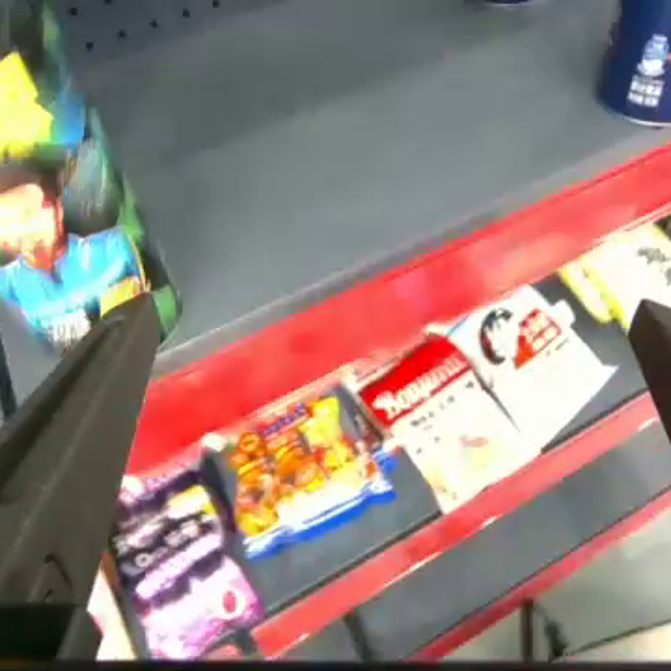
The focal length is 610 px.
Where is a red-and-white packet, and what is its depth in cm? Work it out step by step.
Pixel: (431, 403)
Edge pixels: (407, 450), (487, 392)
Apparent size = √((487 − 407)² + (450 − 392)²) = 99 px
Actual size ≈ 11.1 cm
Depth = focal length × actual size ÷ apparent size = 610 × 11.1 ÷ 99 = 68.4 cm
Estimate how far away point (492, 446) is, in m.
0.662
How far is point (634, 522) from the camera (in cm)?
104.8
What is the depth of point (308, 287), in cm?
28.1
